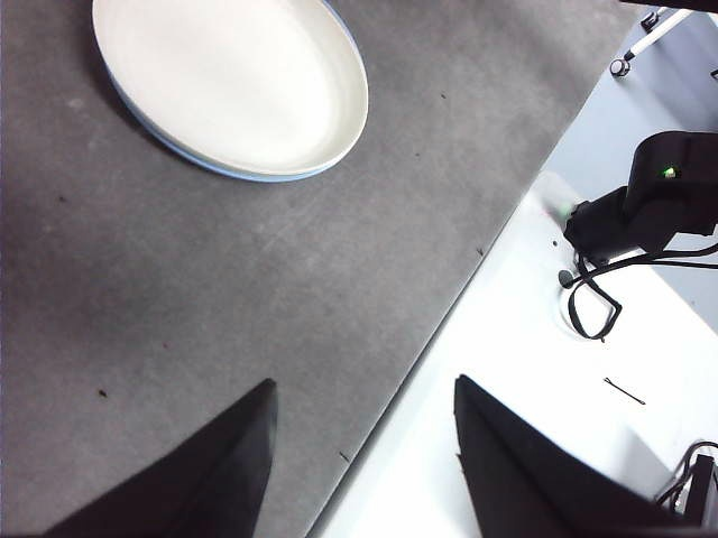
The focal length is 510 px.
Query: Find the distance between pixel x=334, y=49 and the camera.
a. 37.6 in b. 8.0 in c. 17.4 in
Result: c
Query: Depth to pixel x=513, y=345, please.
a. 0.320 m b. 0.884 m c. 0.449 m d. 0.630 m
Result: c
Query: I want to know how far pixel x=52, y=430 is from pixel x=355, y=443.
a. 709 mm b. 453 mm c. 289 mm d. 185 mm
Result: d
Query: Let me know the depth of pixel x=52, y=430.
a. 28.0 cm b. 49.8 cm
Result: a
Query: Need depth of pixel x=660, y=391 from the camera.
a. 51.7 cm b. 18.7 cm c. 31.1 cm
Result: a
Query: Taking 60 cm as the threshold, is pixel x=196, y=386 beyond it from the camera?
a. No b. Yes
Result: a
